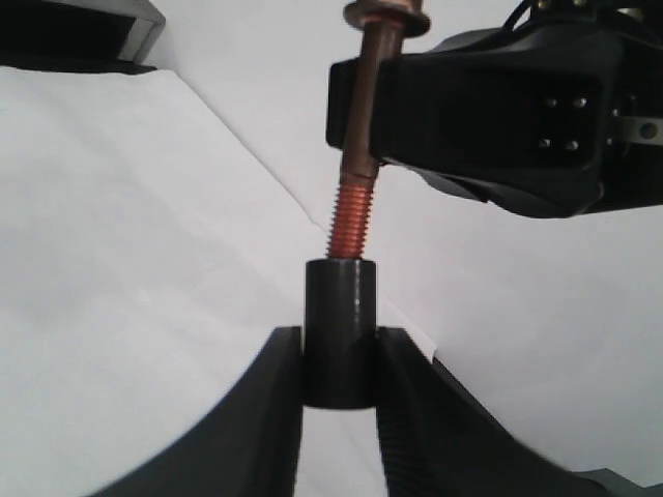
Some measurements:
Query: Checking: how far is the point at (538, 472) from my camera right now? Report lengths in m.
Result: 0.063
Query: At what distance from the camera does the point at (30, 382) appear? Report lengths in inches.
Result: 13.1
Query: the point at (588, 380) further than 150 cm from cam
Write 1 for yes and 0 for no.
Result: 0
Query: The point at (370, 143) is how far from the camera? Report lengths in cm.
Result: 12.1
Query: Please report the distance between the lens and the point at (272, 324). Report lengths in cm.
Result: 53.4
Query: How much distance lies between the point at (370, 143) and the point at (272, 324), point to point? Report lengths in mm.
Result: 437
